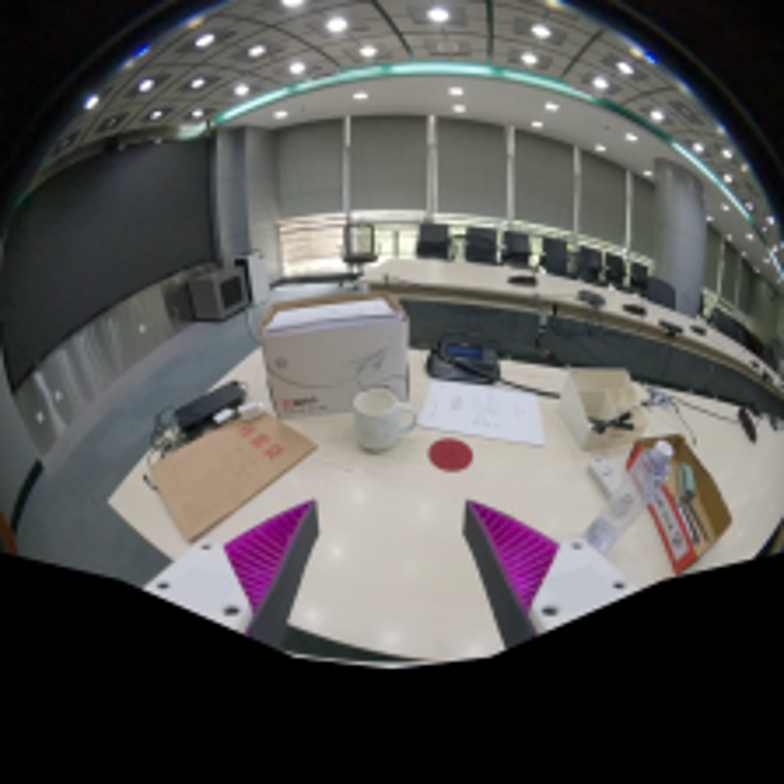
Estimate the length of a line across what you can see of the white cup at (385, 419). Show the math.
Real size ~ 11.3 cm
Endpoints: (385, 390), (385, 446)
Size in the image = 446 - 390 = 56 px
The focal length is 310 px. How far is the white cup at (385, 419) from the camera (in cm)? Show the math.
Distance = focal length * real size / size in the image = 310 * 11.3 / 56 = 62.6 cm
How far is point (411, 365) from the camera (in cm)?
89.8
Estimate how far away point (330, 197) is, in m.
4.26
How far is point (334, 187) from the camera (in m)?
4.15
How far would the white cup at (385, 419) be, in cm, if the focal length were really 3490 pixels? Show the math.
Distance = focal length * real size / size in the image = 3490 * 11.3 / 56 = 704.2 cm
